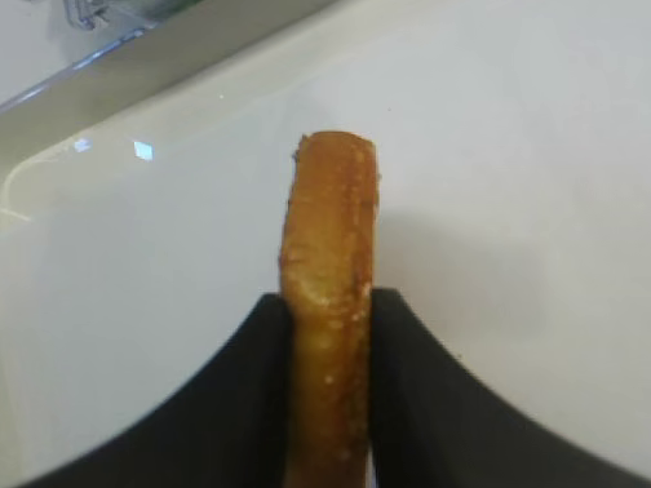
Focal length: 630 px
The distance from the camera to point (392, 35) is 20.2 cm.
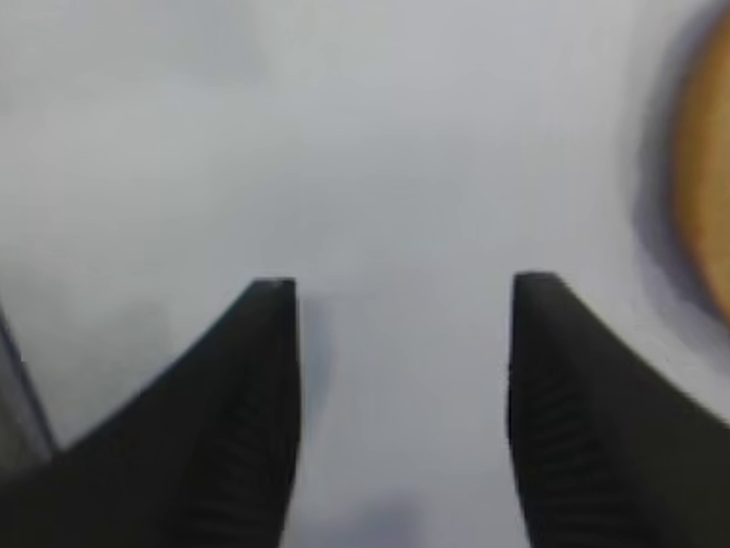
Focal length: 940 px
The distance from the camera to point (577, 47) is 18.2 cm.
